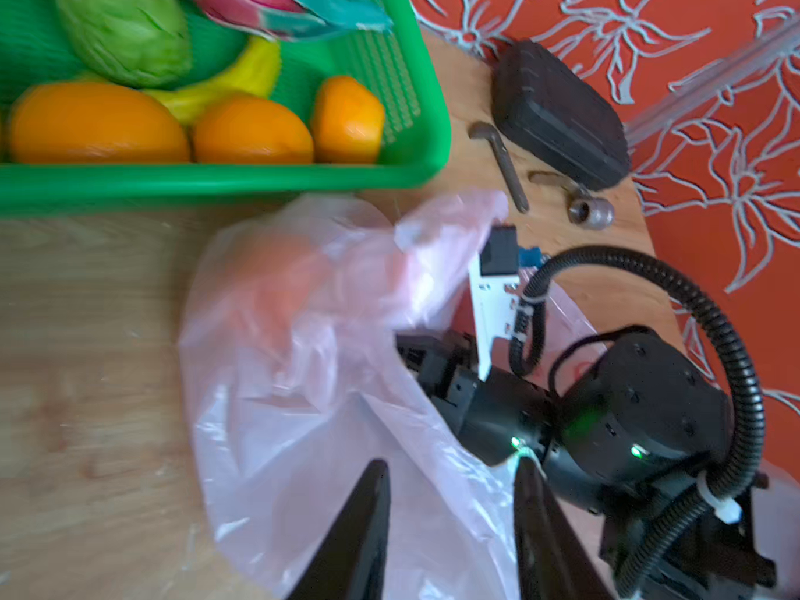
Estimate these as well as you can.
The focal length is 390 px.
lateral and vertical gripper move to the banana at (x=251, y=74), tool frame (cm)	14.8 to the left, then 6.9 up
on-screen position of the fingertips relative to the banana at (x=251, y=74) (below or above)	below
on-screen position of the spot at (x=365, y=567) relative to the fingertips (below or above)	below
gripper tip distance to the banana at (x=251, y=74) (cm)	31.3
